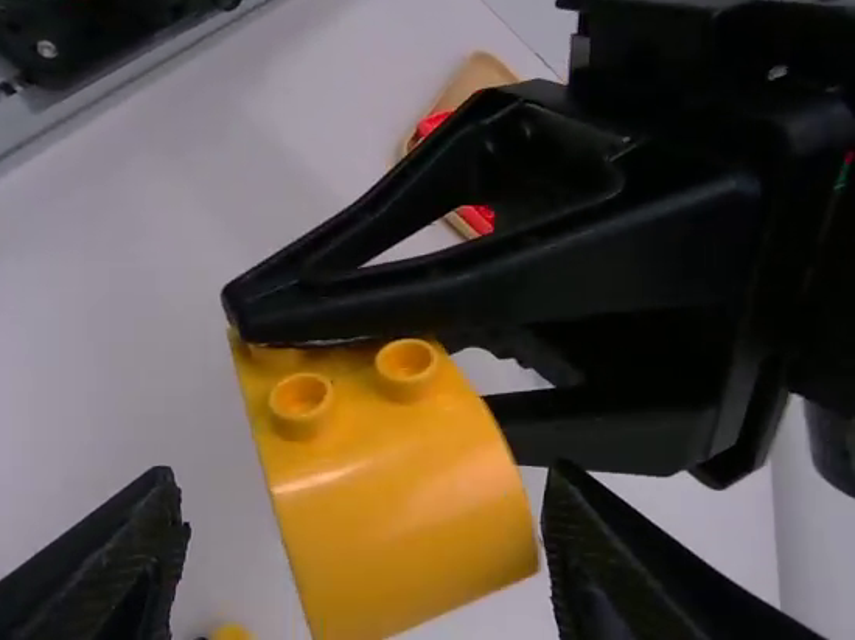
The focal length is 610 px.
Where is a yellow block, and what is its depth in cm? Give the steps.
Pixel: (394, 476)
Opposite edges: (273, 499), (500, 433)
Apparent size = sqrt((500 - 273)**2 + (499 - 433)**2) = 236 px
Actual size ~ 3.1 cm
Depth = focal length * actual size / apparent size = 610 * 3.1 / 236 = 8.0 cm
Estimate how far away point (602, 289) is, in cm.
9.1
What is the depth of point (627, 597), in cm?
6.6
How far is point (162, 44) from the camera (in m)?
0.379
